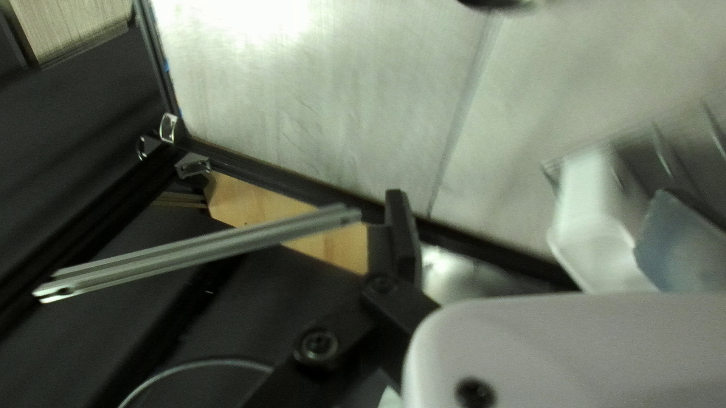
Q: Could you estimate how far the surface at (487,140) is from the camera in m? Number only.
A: 0.33
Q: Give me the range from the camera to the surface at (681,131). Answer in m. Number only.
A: 0.26
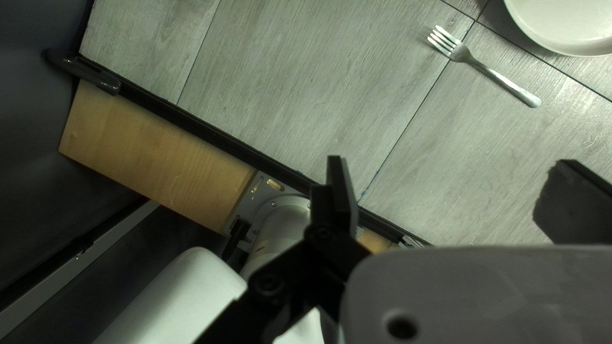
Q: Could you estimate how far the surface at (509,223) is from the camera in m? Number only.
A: 0.52
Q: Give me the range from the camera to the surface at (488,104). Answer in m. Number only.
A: 0.47
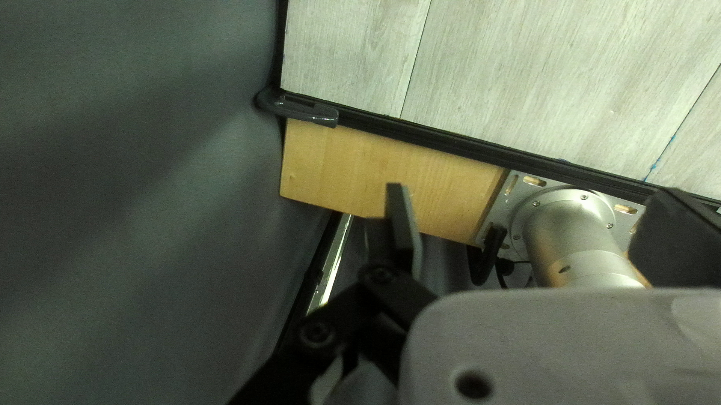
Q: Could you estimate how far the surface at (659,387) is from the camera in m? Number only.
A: 0.06
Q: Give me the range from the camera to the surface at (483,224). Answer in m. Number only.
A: 0.56
